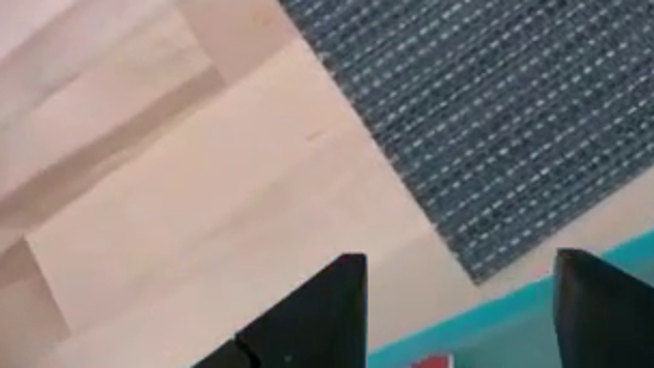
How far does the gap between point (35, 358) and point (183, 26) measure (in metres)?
0.14

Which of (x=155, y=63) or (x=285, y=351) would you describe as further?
(x=155, y=63)

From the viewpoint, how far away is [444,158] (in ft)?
0.84

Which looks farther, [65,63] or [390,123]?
[65,63]

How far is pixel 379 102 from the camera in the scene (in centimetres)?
26.5

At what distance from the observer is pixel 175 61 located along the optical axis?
0.945 ft

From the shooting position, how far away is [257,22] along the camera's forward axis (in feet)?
0.93

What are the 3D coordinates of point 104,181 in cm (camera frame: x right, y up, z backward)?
(-8.9, 0.1, -28.6)

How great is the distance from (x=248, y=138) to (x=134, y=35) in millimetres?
69

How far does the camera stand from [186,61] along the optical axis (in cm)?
28.7

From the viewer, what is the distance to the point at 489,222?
0.816ft

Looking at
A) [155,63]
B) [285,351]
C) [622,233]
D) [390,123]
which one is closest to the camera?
[285,351]

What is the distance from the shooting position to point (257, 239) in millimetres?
268

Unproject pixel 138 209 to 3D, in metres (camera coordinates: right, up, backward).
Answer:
(-0.074, -0.010, -0.281)

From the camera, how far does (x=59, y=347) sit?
0.914 feet

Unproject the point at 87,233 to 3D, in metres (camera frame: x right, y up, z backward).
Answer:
(-0.095, -0.019, -0.284)

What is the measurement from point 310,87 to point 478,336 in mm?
113

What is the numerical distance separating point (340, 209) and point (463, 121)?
0.185 ft

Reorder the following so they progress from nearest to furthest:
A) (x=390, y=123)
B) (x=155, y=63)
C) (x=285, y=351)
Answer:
(x=285, y=351) < (x=390, y=123) < (x=155, y=63)

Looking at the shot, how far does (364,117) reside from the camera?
10.46 inches

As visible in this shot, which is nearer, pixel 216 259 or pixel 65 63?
pixel 216 259

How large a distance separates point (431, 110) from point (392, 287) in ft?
0.22

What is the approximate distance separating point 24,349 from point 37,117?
94 mm
